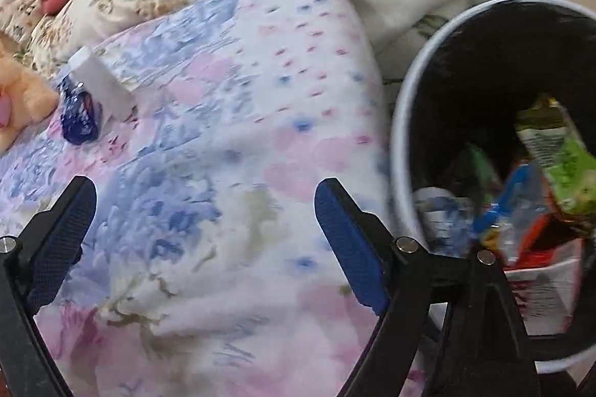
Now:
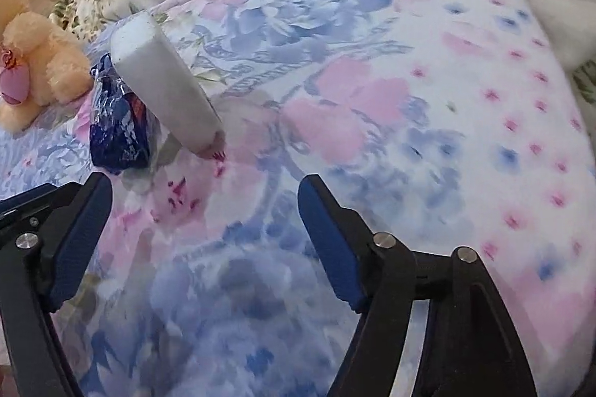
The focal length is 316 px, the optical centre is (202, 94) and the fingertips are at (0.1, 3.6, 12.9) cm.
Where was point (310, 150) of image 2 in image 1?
[179, 103]
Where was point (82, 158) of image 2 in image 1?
[56, 148]
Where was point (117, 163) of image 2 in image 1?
[79, 136]
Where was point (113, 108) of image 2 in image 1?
[73, 104]
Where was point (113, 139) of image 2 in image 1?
[75, 122]
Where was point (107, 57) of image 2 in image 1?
[68, 76]
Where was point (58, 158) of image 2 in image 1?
[39, 154]
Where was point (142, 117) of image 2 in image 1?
[91, 108]
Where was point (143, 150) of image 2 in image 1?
[93, 128]
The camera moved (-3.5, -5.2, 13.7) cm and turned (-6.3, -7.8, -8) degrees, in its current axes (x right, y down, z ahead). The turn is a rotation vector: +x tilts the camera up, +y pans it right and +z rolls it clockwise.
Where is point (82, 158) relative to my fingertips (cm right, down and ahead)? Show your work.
Match in image 1: (56, 148)
Lens distortion: noticeable, but triangulation still works here
With the camera's turn undone = (56, 148) rotated by (6.3, 7.8, 8) degrees = (103, 94)
Disparity in y = 94 - 158 = -64 px
Pixels from centre = 94 - 94 = 0 px
Depth = (focal length * move down - pixels from centre * move ahead) / disparity = (316 * (-5.2) - 0 * 13.7) / (-64) = (-1643.2 - 0) / (-64) = -1643.2 / (-64) = 25.7 cm
Right of the camera ~ -10.4 cm
Down from the camera ~ 5.6 cm
Offset = (right, down, depth) - fingertips = (-10.4, 5.6, 25.7) - (0.1, 3.6, 12.9) = (-10.5, 2.0, 12.8) cm
Would the fingertips close on that exact spot? no
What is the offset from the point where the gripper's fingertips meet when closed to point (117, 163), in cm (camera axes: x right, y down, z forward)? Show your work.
Match in image 1: (79, 136)
Lens distortion: small
With the camera's turn undone = (79, 136) rotated by (6.3, 7.8, 8) degrees = (125, 86)
Disparity in y = 86 - 163 = -77 px
Pixels from centre = 86 - 94 = -8 px
Depth = (focal length * move down - pixels from centre * move ahead) / disparity = (316 * (-5.2) - (-8) * 13.7) / (-77) = (-1643.2 - (-109.6)) / (-77) = -1533.6 / (-77) = 19.9 cm
Right of the camera ~ -5.6 cm
Down from the camera ~ 4.6 cm
Offset = (right, down, depth) - fingertips = (-5.6, 4.6, 19.9) - (0.1, 3.6, 12.9) = (-5.7, 1.0, 7.0) cm
Would the fingertips close on that exact spot? no
